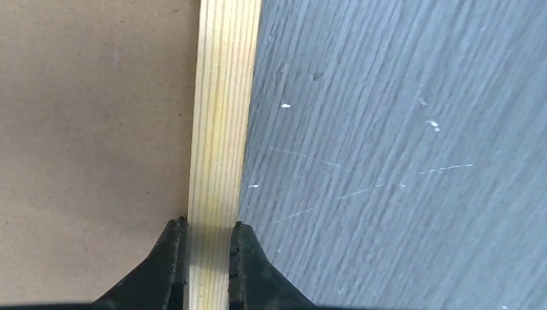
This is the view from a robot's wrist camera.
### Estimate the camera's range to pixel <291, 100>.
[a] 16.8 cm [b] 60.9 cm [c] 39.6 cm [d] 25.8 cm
a

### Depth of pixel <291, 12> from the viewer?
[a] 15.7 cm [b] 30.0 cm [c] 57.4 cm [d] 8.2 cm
a

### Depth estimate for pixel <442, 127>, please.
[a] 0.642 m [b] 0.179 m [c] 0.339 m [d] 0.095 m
b

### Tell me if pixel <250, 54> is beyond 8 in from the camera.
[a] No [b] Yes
a

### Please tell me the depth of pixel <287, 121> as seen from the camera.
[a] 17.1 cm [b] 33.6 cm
a

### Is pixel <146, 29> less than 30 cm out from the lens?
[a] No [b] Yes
b

